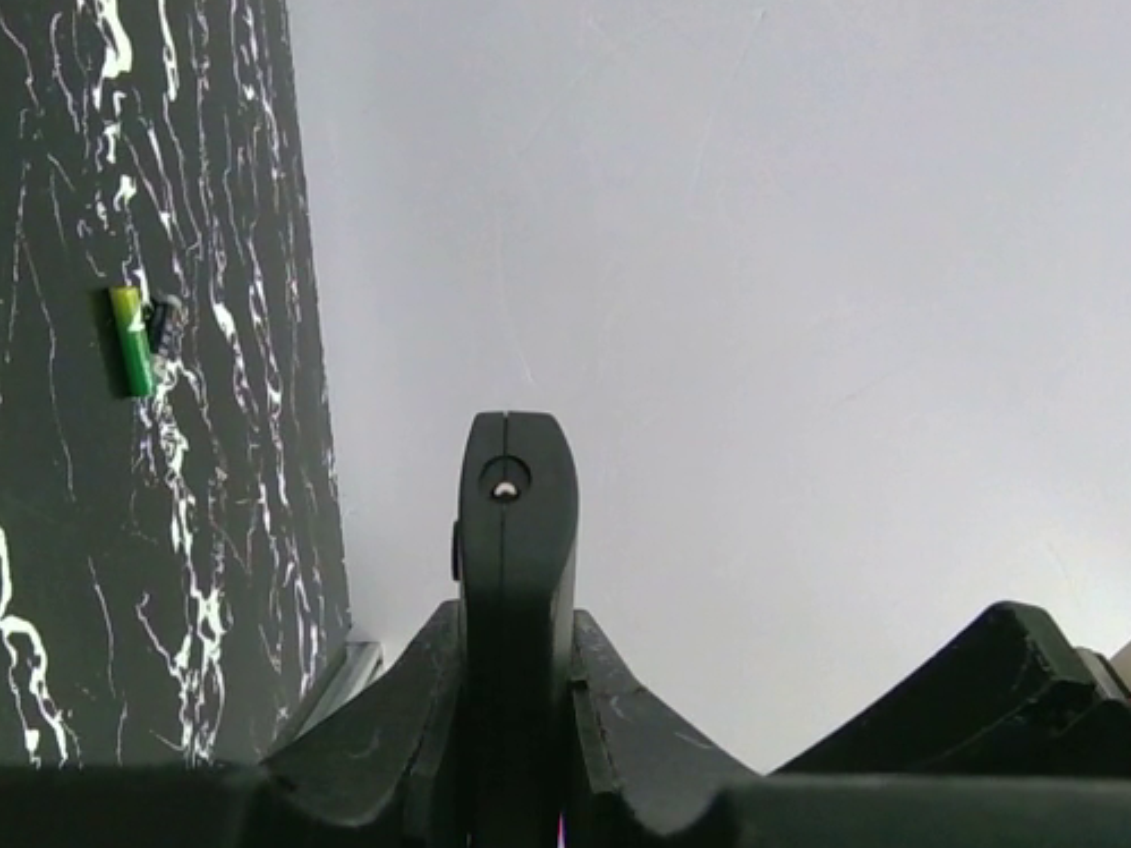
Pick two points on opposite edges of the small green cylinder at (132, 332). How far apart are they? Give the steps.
Real size ≈ 4.2 cm
Edges: (123, 286), (145, 395)
Size in the image = √((145 − 123)² + (395 − 286)²) = 111 px
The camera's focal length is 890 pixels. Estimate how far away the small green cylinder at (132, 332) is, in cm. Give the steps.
Distance = focal length × real size ÷ size in the image = 890 × 4.2 ÷ 111 = 33.7 cm
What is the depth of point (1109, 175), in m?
0.644
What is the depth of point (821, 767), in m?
0.184
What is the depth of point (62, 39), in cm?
31.7
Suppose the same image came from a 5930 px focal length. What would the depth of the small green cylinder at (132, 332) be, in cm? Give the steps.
Distance = focal length × real size ÷ size in the image = 5930 × 4.2 ÷ 111 = 224.4 cm
